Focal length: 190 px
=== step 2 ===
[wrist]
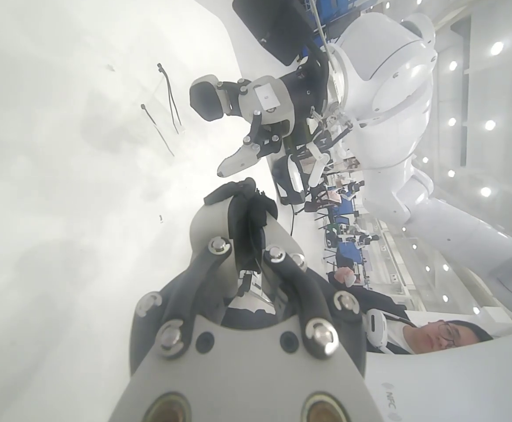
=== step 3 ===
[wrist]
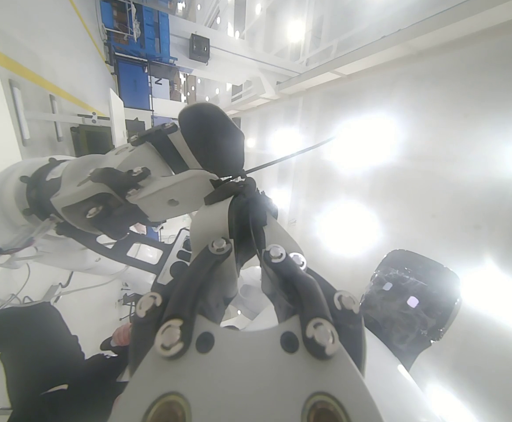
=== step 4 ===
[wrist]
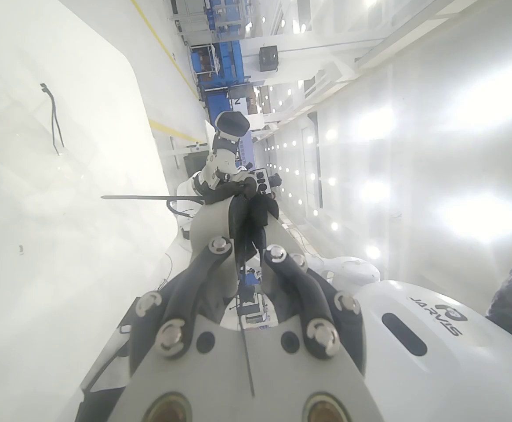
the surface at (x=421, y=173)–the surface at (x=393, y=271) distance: 73.3 inches.
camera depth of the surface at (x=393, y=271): 140.2 inches.
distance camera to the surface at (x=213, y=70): 203.7 inches.
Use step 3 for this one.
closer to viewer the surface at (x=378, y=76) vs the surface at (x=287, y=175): The surface at (x=378, y=76).
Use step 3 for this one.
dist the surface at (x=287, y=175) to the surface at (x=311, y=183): 27.3 inches.
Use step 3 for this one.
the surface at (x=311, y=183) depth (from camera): 142.5 inches.
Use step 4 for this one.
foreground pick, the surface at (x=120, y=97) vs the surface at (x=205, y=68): The surface at (x=120, y=97).
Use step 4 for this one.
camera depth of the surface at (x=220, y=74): 202.5 inches.
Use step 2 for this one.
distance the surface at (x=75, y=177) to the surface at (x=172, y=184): 5.0 inches.
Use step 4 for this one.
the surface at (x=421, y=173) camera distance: 101.0 inches.
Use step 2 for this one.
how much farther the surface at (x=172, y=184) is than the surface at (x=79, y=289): 4.8 inches.
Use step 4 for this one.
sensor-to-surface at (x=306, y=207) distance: 270.1 inches.
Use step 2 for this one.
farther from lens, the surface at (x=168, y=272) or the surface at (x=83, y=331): The surface at (x=168, y=272).
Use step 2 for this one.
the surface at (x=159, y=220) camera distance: 11.5 inches.
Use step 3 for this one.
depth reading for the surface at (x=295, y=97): 141.3 inches.
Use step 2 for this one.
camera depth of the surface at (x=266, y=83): 9.0 inches.
